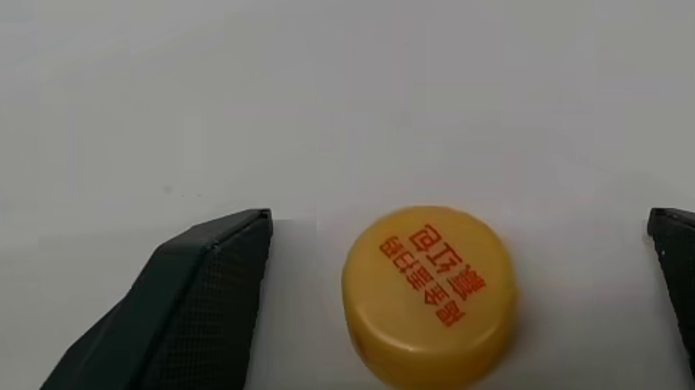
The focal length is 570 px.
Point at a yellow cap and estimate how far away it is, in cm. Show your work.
Location: (429, 292)
Opposite edges: (344, 299), (515, 299)
Apparent size = 515 - 344 = 171 px
Physical size: about 2.5 cm
Depth = focal length * physical size / apparent size = 570 * 2.5 / 171 = 8.3 cm
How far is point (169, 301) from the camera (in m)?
0.065
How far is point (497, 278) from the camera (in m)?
0.086
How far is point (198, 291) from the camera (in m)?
0.069
